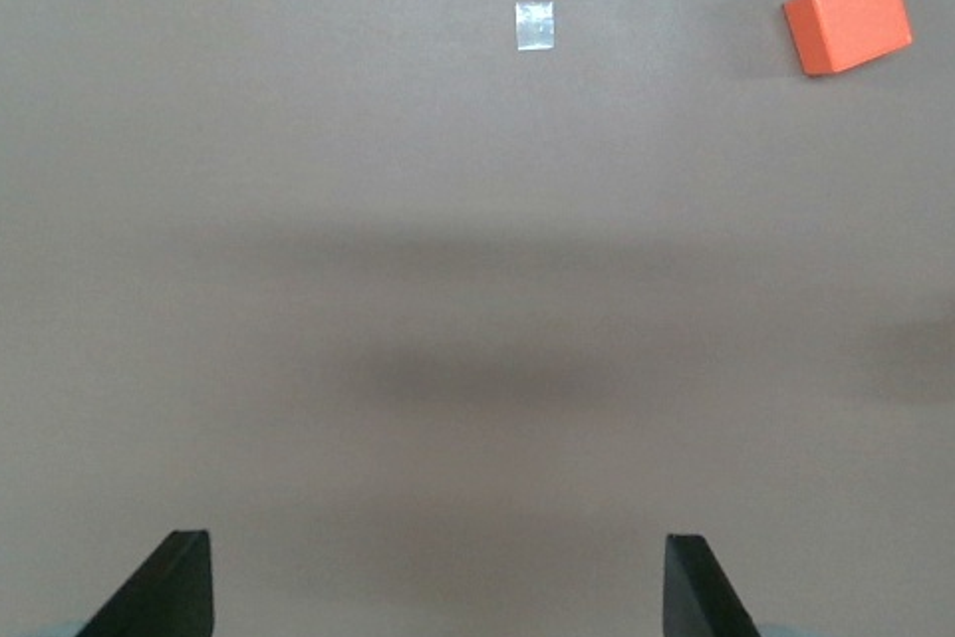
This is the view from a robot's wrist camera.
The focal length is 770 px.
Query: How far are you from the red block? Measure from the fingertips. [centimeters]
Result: Looks like 42.0 cm.
